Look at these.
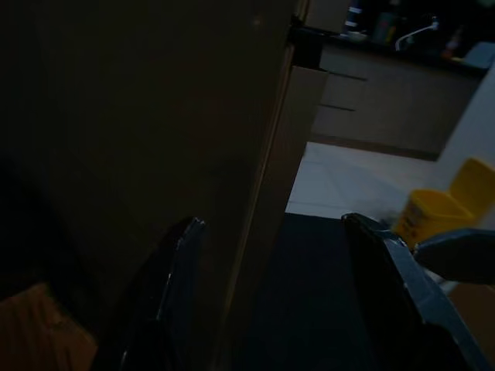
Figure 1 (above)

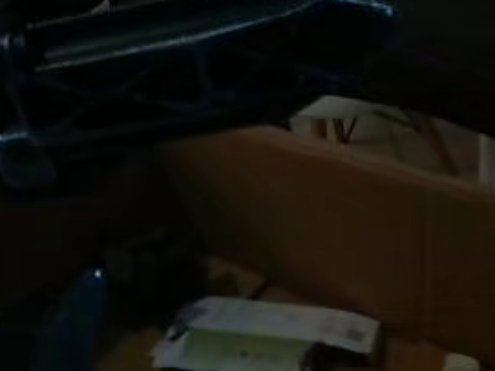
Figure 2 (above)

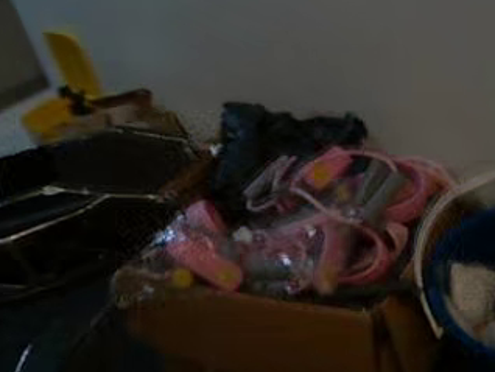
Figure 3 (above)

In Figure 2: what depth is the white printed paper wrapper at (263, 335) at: 0.59 metres
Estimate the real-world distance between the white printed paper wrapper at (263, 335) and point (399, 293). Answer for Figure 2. 0.11 metres
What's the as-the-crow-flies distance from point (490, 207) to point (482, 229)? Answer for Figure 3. 0.03 metres
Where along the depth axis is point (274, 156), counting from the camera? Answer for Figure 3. 1.01 metres
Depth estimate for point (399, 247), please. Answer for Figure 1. 0.08 metres
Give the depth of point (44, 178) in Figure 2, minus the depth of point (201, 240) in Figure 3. -0.75 metres
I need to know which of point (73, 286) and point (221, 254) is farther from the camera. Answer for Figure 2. Point (221, 254)
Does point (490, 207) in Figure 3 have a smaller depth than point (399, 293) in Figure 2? No
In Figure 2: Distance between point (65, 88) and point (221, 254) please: 0.58 metres
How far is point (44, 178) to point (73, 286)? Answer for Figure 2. 0.04 metres
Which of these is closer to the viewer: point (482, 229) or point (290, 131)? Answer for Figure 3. Point (482, 229)
